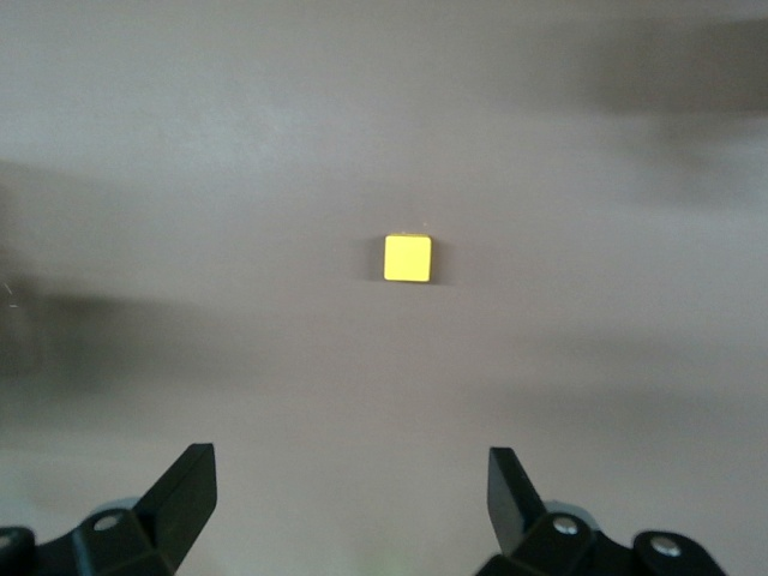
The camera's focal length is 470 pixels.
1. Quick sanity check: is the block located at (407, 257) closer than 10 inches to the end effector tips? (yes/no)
No.
